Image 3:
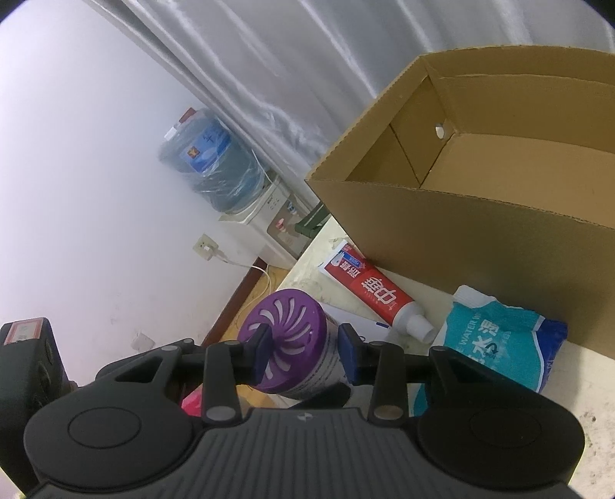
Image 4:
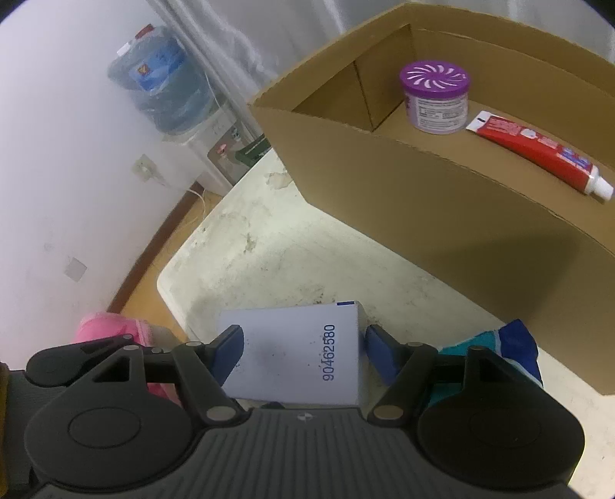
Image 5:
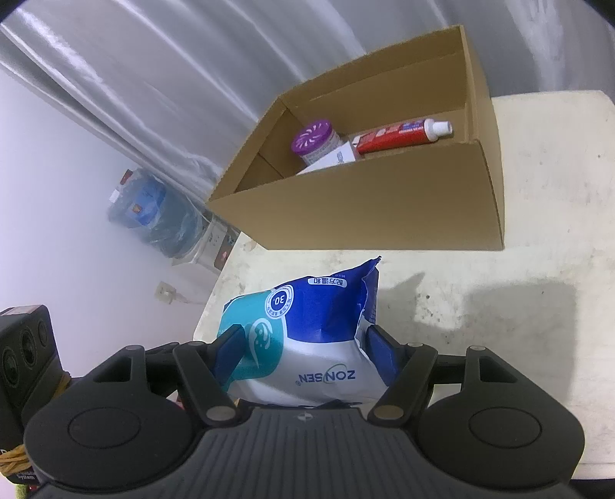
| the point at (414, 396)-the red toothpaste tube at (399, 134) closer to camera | The point at (414, 396) |
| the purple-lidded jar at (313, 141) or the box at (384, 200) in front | The box |
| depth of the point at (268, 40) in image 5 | 0.442 m |
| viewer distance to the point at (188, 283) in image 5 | 1.182 m |
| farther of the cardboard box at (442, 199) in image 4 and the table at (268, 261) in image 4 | The table |
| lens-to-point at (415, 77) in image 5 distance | 0.280 m |
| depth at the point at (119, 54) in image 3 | 0.617 m |
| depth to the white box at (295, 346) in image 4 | 0.121 m |
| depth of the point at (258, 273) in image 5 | 0.370 m |
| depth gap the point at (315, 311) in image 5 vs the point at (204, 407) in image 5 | 0.055 m |
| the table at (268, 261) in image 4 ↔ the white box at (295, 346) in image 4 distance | 0.114 m |
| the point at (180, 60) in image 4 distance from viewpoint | 0.660 m |
